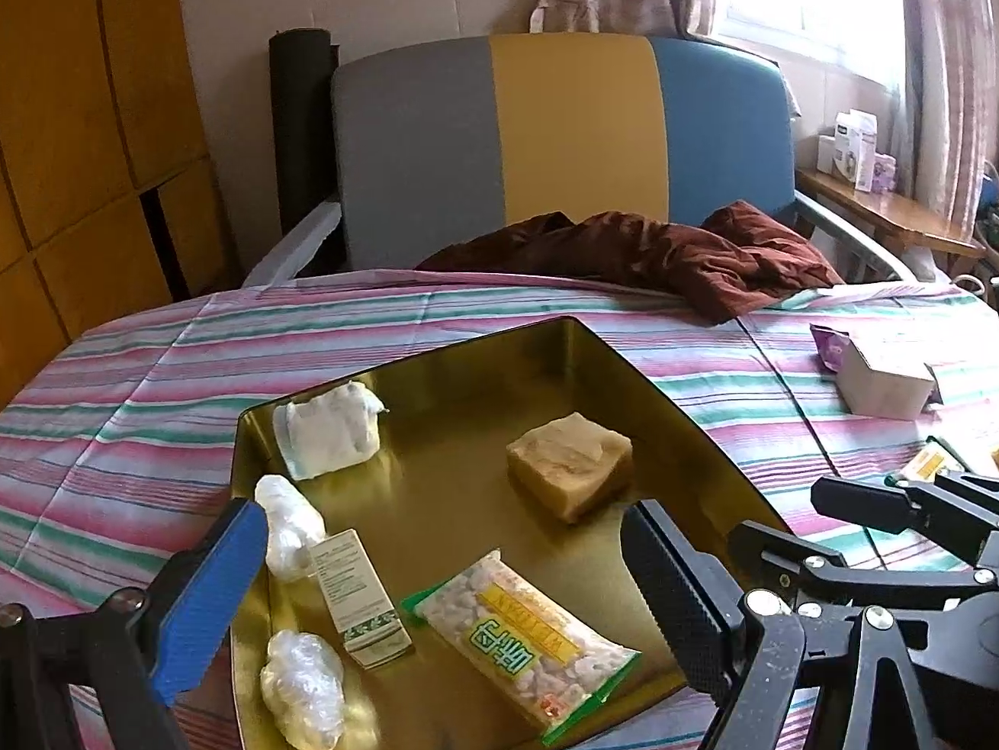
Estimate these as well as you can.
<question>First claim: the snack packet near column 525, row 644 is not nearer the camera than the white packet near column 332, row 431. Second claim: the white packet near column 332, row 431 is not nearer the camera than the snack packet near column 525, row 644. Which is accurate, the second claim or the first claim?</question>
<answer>The second claim</answer>
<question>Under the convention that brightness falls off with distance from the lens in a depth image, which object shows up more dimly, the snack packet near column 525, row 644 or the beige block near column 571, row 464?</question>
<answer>The beige block</answer>
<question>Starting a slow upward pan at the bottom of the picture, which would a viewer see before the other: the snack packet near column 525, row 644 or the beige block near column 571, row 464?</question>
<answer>The snack packet</answer>
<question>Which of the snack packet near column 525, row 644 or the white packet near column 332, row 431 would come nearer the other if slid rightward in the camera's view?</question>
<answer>The white packet</answer>
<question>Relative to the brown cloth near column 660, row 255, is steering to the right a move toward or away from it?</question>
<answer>Toward</answer>
